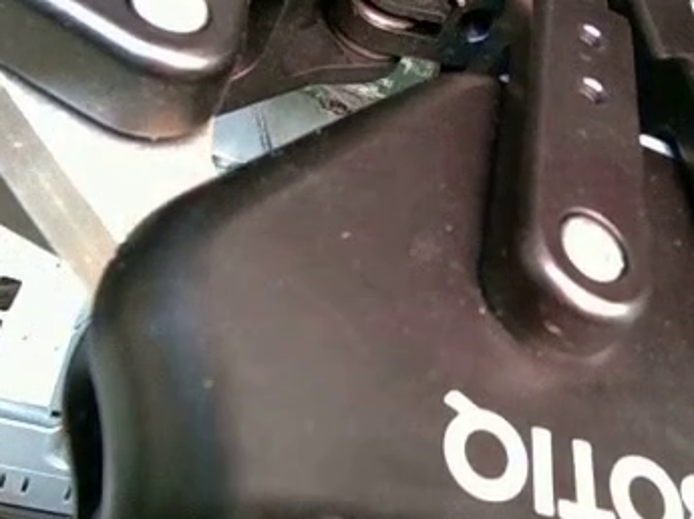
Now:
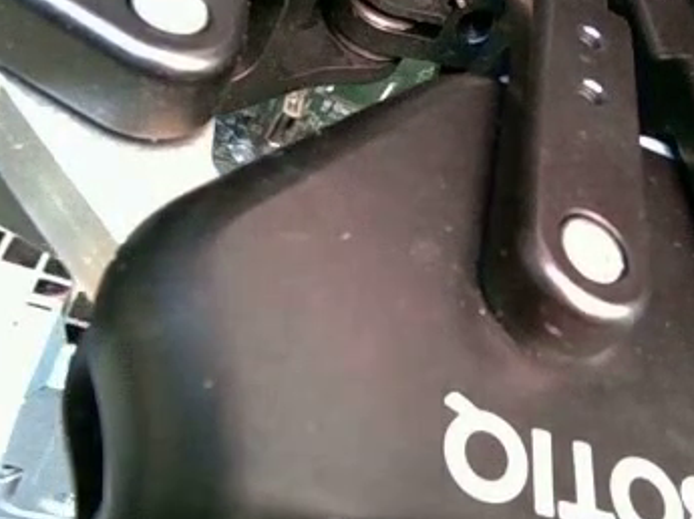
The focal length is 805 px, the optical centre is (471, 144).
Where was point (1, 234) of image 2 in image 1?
hidden
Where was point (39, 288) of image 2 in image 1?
hidden
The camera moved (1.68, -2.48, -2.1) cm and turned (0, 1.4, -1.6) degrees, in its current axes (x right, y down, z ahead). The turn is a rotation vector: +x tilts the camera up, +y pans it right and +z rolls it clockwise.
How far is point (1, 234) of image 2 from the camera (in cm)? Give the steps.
In image 1: hidden, so can't triangulate
Depth by eye ≈ 26.9 cm
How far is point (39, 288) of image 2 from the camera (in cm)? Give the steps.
In image 1: hidden, so can't triangulate
Depth by eye ≈ 26.3 cm
